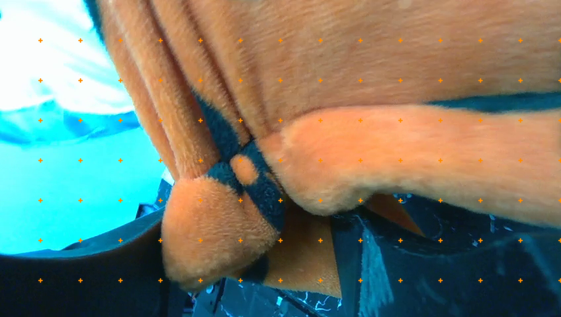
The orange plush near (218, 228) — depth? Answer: 86 mm
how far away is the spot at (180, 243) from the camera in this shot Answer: 87 mm
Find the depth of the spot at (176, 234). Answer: 88 mm
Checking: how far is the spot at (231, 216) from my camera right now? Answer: 87 mm
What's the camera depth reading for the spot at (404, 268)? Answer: 61 mm
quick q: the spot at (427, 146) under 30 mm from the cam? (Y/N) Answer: N
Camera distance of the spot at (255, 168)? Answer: 89 mm
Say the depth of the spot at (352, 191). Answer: 81 mm
